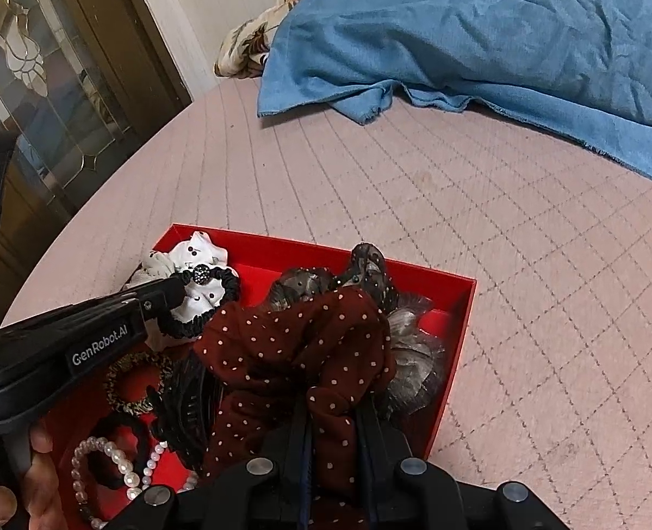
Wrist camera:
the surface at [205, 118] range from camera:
53 centimetres
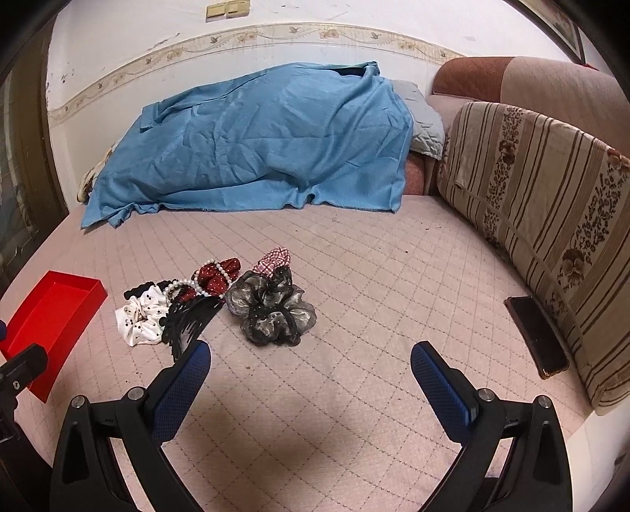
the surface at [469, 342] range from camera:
26 centimetres
